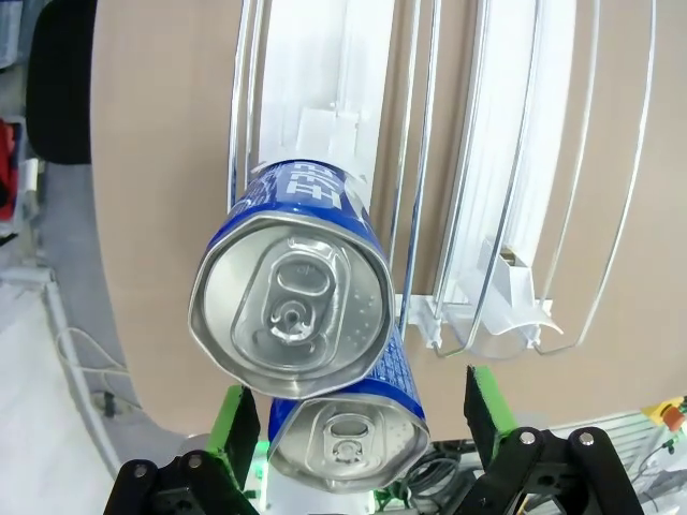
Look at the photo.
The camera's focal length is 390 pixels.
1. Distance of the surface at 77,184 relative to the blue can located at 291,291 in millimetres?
1347
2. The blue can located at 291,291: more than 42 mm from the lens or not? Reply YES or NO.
YES
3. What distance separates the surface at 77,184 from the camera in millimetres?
1073
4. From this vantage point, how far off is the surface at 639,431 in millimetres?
585
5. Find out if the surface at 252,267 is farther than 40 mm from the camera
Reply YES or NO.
YES
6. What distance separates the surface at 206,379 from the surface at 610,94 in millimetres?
358
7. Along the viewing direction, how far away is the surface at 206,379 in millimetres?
276
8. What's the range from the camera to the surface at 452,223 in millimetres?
231
